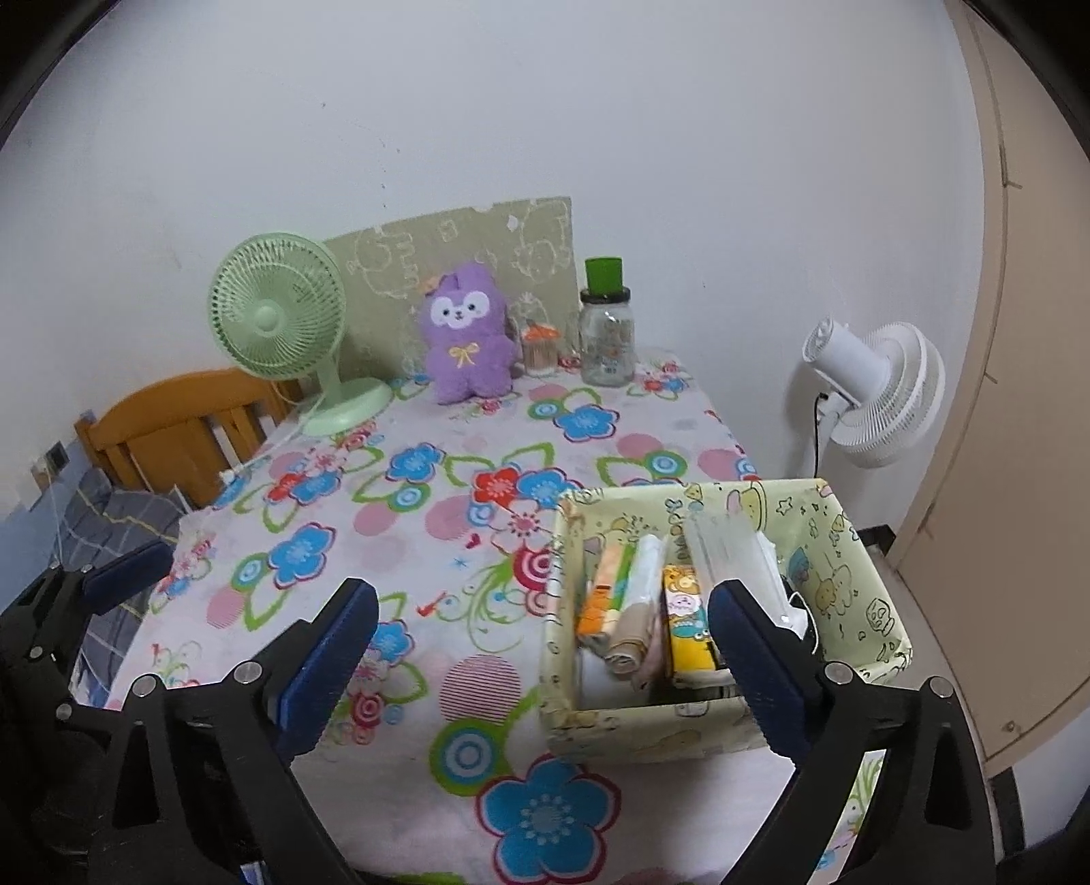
Query: Looking at the purple plush, how wide is it?
Result: Close to 0.13 m.
Query: Let me know the depth of the flowered table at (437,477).
Result: It's roughly 0.47 m from the lens.
Query: Can you tell me which is farther away, the green fan or the purple plush?
Result: The purple plush.
Query: Length of the straight line joining the flowered table and the yellow fabric box at (838,578)?
Result: Straight line: 0.41 m.
Query: Checking: how far is the yellow fabric box from my camera right now?
Result: 0.21 m from the camera.
